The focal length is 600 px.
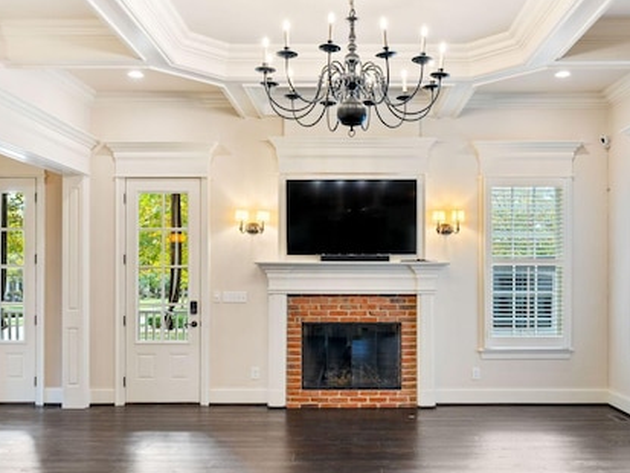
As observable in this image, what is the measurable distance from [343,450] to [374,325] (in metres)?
1.81

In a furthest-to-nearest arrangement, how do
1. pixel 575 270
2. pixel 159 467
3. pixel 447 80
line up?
pixel 575 270
pixel 447 80
pixel 159 467

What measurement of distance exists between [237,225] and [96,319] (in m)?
1.75

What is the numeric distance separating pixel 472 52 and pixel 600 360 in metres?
3.44

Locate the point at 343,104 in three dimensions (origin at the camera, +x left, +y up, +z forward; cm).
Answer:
(-18, 78, 355)

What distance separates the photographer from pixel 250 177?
20.9ft

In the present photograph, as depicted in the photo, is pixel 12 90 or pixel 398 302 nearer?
pixel 12 90

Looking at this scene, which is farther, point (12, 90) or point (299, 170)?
point (299, 170)

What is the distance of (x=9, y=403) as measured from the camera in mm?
6436

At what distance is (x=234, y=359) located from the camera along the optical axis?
6.29 meters

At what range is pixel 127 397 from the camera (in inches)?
249

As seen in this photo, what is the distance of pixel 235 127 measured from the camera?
20.9ft

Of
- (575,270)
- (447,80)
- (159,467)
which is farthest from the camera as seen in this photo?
(575,270)

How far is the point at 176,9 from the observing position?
4.51 meters

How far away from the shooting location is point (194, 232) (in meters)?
6.38

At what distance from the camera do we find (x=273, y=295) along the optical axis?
6.20m

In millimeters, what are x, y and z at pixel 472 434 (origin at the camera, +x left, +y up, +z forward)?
(-1326, -1664, 4974)

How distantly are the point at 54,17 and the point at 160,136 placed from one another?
1.88m

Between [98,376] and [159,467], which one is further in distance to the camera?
[98,376]

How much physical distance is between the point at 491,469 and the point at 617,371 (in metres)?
2.54

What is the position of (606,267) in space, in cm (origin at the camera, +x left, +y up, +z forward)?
(-304, -33, 607)

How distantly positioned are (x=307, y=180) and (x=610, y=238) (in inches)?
126

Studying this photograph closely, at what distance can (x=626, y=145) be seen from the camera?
5.72 meters
